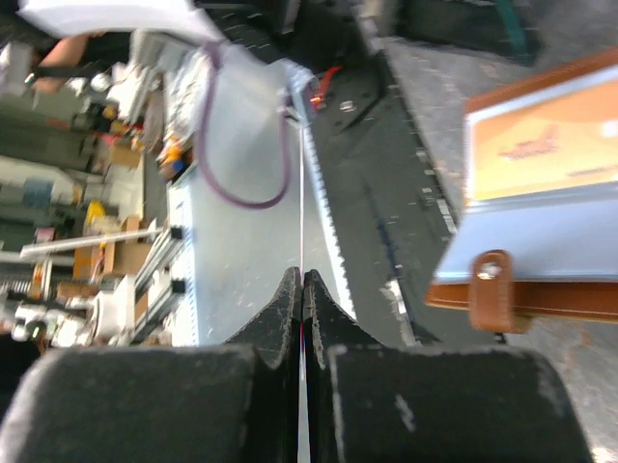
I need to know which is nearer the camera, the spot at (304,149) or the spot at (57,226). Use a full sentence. Of the spot at (57,226) and the spot at (304,149), the one nearer the lens is the spot at (304,149).
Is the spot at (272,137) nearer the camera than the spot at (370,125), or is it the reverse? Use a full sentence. The nearer to the camera, of the spot at (272,137) and the spot at (370,125), is the spot at (370,125).
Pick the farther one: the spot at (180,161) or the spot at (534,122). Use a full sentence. Out of the spot at (180,161) and the spot at (534,122), the one further from the camera is the spot at (180,161).
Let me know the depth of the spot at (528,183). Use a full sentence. The spot at (528,183) has a depth from the camera of 224 millimetres.
